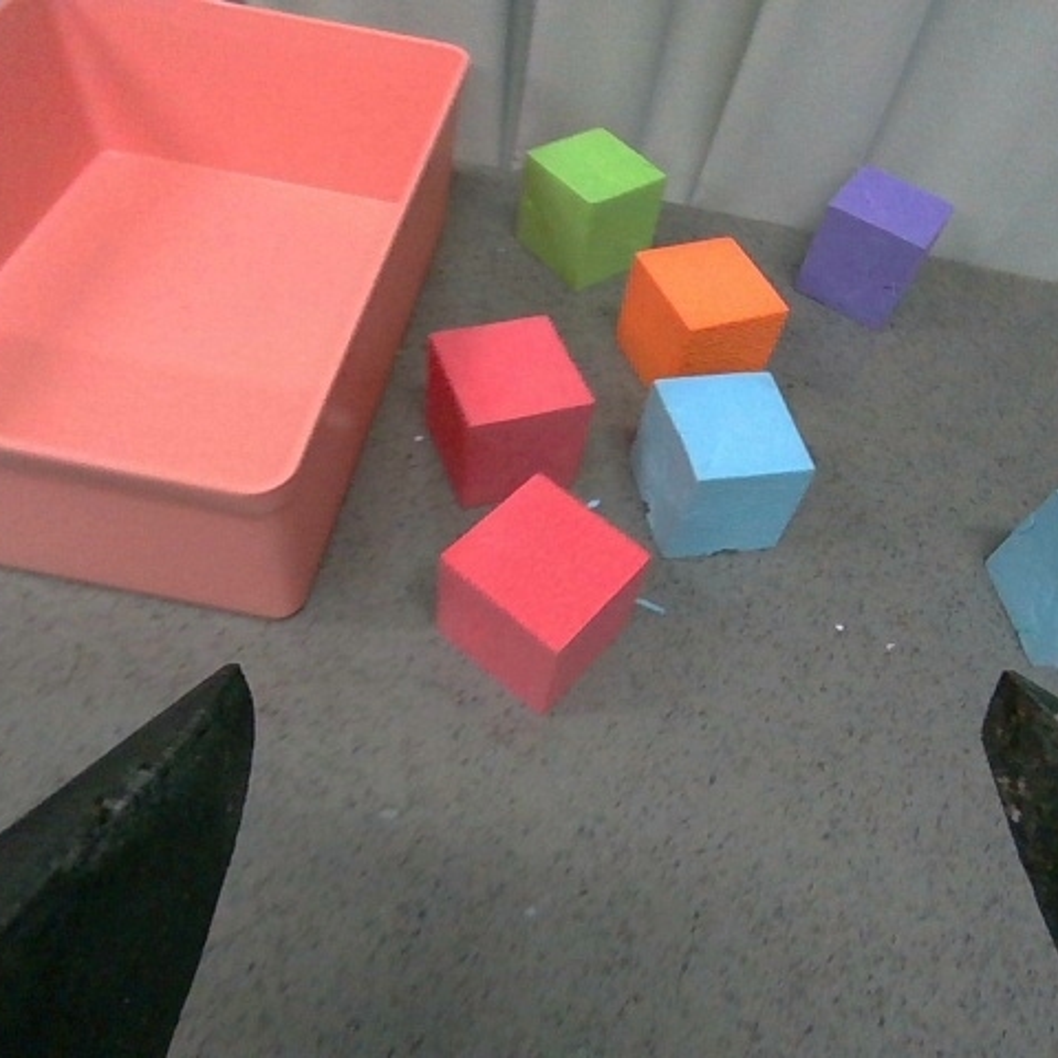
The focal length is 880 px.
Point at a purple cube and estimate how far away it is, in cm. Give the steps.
Location: (880, 225)
Opposite edges: (840, 309), (904, 180)
Size in the image = √((904 - 840)² + (309 - 180)²) = 144 px
Real size ≈ 8.2 cm
Depth = focal length · real size / size in the image = 880 · 8.2 / 144 = 50.1 cm
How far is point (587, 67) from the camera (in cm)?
53.6
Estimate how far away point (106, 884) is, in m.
0.072
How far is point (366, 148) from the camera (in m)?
0.532
